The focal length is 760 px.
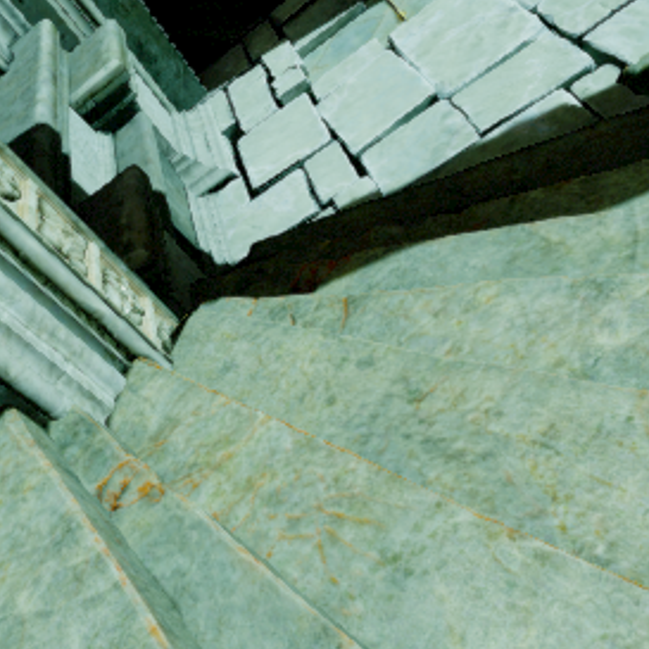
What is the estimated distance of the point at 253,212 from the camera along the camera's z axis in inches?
230

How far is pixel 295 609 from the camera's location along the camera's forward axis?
184 cm

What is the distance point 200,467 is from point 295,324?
3.23ft

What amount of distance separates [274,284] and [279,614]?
2.39m

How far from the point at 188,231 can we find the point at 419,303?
2.97m

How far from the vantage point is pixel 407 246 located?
3710 millimetres

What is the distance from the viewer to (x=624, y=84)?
4713 mm

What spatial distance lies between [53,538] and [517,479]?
4.53ft

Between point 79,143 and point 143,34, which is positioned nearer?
point 79,143

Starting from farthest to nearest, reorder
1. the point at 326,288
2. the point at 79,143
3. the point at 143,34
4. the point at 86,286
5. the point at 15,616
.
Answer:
the point at 143,34 → the point at 79,143 → the point at 326,288 → the point at 86,286 → the point at 15,616

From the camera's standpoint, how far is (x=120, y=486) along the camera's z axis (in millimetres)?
2462

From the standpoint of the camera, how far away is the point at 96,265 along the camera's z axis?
3.30 m

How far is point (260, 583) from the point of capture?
1940mm

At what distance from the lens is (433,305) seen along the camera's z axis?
308 cm

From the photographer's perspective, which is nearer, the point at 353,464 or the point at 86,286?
the point at 353,464

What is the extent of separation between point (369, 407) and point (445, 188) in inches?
84.2

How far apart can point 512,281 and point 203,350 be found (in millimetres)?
1353

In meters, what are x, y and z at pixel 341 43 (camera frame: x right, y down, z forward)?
(0.09, -2.39, 7.02)

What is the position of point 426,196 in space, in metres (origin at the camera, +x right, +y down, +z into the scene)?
(0.55, -0.71, 4.60)

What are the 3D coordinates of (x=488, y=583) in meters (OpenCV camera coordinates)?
(0.41, 0.66, 1.93)

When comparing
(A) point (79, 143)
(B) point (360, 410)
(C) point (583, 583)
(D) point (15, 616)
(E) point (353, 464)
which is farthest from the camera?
(A) point (79, 143)

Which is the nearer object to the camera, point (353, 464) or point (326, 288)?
point (353, 464)

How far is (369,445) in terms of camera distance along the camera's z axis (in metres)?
2.63
